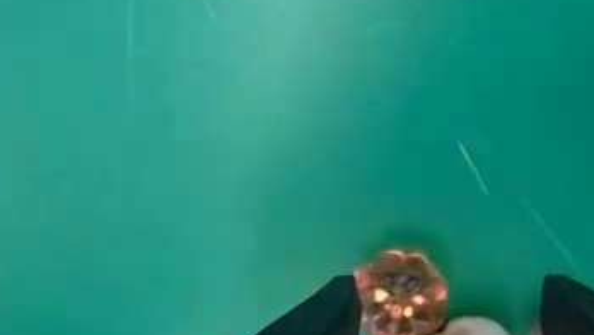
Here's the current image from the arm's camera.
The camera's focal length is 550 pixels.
Where along the depth axis is the spot at x=536, y=103, counting from the camera?

Somewhere near 12 centimeters.

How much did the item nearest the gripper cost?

The photo can't show that

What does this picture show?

A shiny copper-coloured object and part of a white rounded one sit on a green surface, with two black gripper fingers at the bottom edge.

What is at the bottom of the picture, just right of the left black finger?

A shiny, copper-coloured, ridged object

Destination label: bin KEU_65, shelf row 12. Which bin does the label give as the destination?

The label gives bin KEU_65.

